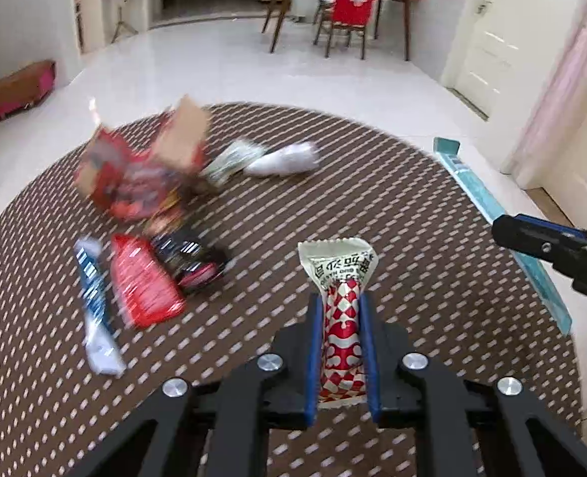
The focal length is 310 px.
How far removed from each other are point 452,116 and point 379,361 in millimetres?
2389

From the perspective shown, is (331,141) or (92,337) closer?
(92,337)

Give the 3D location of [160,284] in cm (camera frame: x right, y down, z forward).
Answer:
(-8.8, 3.1, 19.0)

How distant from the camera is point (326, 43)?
2742mm

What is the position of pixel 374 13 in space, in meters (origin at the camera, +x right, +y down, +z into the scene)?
(0.888, -2.754, 2.967)

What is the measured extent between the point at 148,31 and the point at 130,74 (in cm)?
186.7

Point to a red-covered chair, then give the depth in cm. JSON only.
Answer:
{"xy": [351, 10], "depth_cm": 210.6}

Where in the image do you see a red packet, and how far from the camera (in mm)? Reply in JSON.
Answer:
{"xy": [145, 288], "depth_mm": 187}

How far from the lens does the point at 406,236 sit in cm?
23.3

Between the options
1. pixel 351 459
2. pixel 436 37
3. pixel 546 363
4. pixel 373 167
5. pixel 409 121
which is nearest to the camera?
pixel 351 459

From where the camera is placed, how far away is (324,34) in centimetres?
288.5

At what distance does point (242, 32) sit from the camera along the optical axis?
9.822ft

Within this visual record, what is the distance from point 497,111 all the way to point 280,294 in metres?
1.879

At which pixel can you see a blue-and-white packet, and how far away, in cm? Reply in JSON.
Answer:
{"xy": [95, 291], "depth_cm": 18.0}

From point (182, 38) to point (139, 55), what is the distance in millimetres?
621

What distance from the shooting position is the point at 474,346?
0.169 meters

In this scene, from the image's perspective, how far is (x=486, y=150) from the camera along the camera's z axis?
1593 millimetres

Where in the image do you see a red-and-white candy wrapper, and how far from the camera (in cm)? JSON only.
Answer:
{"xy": [344, 291], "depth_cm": 11.5}

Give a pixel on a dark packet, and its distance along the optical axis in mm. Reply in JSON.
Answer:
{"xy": [191, 261], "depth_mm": 192}

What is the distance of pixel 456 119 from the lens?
6.304ft

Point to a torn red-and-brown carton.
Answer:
(145, 160)

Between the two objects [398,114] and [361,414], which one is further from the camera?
[398,114]

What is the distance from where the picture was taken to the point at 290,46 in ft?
8.727
